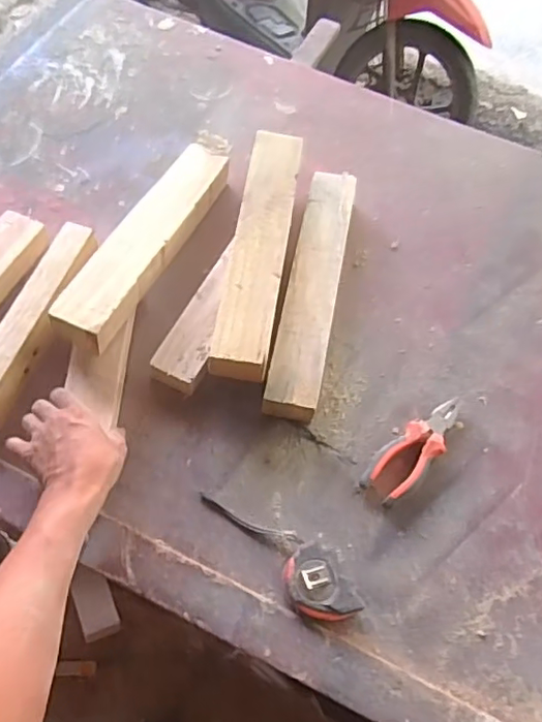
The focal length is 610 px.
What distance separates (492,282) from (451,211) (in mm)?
125

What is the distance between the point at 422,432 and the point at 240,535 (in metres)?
0.24

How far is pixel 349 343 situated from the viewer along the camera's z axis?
2.603ft

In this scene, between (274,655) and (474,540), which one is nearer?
(274,655)

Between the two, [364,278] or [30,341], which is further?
[364,278]

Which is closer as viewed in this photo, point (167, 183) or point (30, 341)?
point (30, 341)

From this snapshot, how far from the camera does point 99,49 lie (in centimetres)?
104.2

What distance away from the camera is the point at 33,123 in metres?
0.94

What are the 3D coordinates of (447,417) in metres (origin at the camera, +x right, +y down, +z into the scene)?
(0.211, 0.069, 0.731)

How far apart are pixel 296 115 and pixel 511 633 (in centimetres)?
81.3

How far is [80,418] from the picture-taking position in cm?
60.6

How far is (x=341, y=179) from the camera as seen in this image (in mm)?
878

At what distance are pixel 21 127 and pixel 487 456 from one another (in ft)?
2.68

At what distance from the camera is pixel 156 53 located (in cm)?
105.2

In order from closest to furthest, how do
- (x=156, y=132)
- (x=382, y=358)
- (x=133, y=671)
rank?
(x=382, y=358) < (x=156, y=132) < (x=133, y=671)

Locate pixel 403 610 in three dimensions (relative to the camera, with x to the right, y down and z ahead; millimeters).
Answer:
(140, 264, 634)

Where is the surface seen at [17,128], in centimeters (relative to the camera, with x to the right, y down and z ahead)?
(-38.5, -35.2, 92.8)

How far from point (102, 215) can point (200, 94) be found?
11.58 inches

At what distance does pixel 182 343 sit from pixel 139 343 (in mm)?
71

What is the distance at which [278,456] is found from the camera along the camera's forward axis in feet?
2.33

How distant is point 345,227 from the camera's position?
83.8 centimetres

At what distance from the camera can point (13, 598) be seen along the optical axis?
446mm

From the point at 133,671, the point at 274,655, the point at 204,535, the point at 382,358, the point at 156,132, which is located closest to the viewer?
the point at 274,655
